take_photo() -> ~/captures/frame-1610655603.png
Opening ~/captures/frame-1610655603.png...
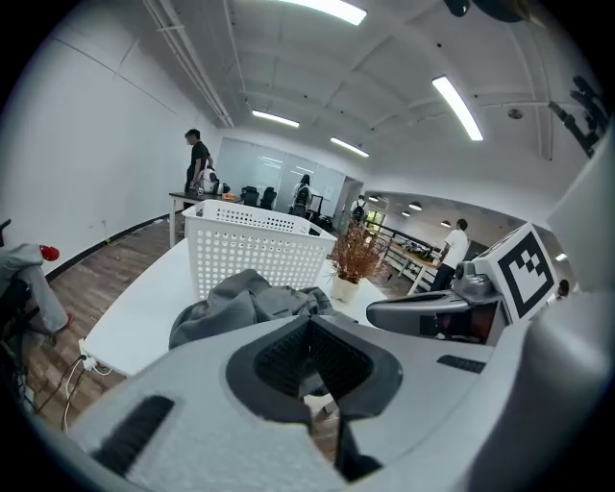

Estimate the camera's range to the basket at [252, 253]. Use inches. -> 11.3
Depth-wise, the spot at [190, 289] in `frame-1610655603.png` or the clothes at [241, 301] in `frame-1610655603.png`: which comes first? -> clothes at [241, 301] in `frame-1610655603.png`
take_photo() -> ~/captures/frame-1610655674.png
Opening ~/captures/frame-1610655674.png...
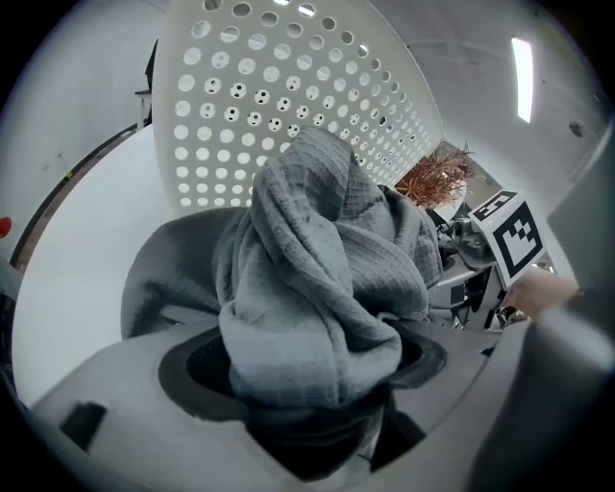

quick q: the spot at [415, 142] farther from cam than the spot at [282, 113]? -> yes
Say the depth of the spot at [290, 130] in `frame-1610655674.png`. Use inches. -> 4.0
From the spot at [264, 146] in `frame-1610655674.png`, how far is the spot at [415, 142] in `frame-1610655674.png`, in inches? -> 8.1
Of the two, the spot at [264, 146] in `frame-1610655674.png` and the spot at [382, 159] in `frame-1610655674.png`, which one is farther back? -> spot at [382, 159] in `frame-1610655674.png`
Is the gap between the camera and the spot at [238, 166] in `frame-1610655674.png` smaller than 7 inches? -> yes
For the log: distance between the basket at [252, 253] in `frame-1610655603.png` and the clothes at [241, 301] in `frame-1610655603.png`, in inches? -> 5.5
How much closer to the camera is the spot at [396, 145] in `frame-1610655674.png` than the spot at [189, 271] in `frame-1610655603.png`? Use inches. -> 8.9
